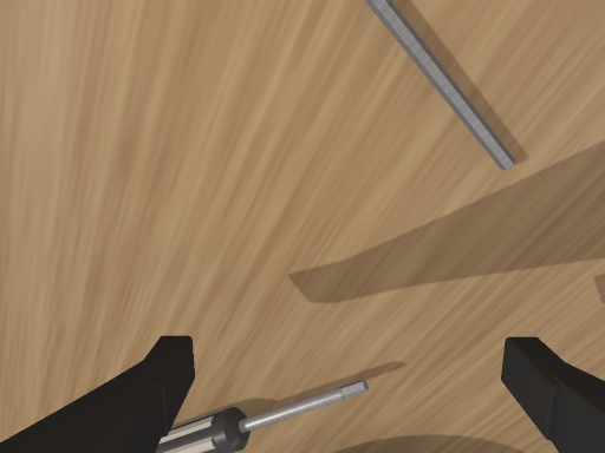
Q1. Depth difference? point 193,314 vs. point 234,209.
A1. roughly 2.7 cm

Q2. what is distance of point 591,190 to the camera
A2. roughly 11.9 cm

Q3. Depth check: which is nearer the camera, the screwdriver at 236,427 or point 96,50?
A3. point 96,50

Q4. what depth is point 88,297 at
A4. roughly 14.9 cm

Q5. Which one is deeper in the image, point 11,196 or point 164,73?
A5. point 11,196

Q6. how far away is point 164,73 from the screwdriver at 236,427
A6. roughly 14.4 cm

